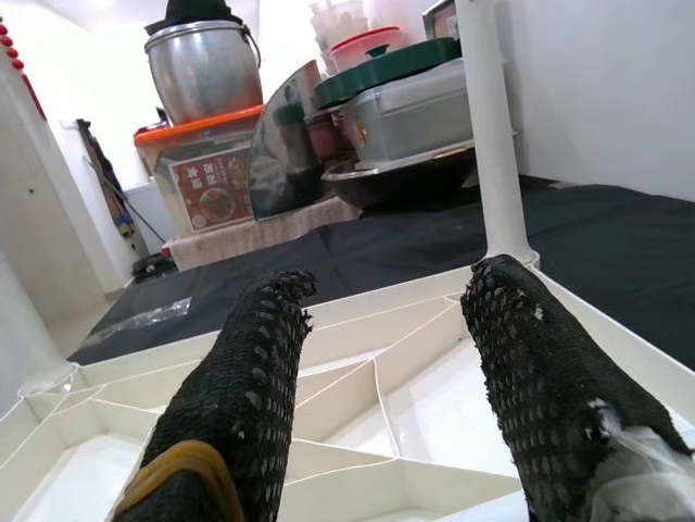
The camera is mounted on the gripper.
What's the range from the camera to the metal pot located at [206, 65]? Use inches. Reply in plain English.
The metal pot located at [206, 65] has a depth from the camera of 40.5 inches.
Is it the point at [517, 225] or the point at [327, 245] that's farther from the camera? Reply in plain English.
Of the point at [517, 225] and the point at [327, 245], the more remote from the camera is the point at [327, 245].
Say which is more distant from the camera: the point at [477, 45] or the point at [660, 87]. Reply in plain English.
Comparing the point at [477, 45] with the point at [660, 87], the object at greater depth is the point at [660, 87].
In this picture, how far from the camera is the point at [308, 164]? Use inches. Reply in plain English.
The camera sees the point at [308, 164] at a depth of 43.0 inches.
For this photo, is the point at [382, 141] or the point at [303, 260] closer to the camera? Reply in plain English.
Of the point at [382, 141] and the point at [303, 260], the lower depth value goes to the point at [303, 260].
